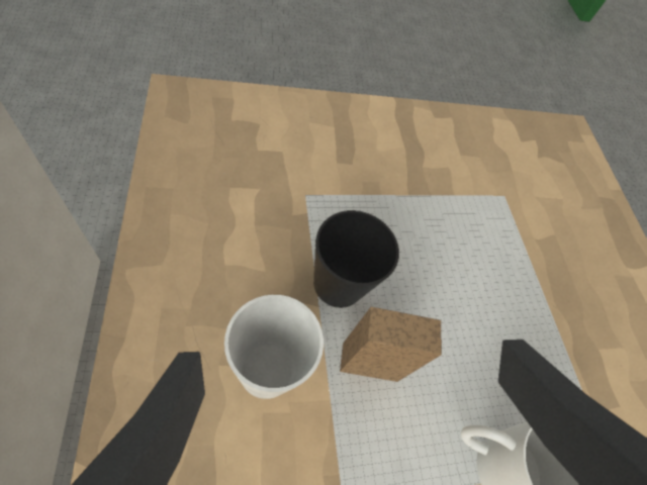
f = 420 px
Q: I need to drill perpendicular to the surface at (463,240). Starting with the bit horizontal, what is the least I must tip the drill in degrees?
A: Approx. 90 degrees
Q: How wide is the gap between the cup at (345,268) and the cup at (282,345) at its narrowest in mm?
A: Approx. 49 millimeters
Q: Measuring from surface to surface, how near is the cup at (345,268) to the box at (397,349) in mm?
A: Approx. 30 millimeters
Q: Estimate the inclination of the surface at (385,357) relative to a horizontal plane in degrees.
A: Approx. 90 degrees
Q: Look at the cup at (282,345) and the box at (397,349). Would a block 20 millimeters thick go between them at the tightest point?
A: Yes
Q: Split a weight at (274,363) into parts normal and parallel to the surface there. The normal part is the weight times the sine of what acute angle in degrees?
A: Approx. 90 degrees
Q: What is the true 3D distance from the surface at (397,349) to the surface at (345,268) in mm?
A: Approx. 171 millimeters
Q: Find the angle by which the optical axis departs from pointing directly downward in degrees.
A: Approx. 31 degrees
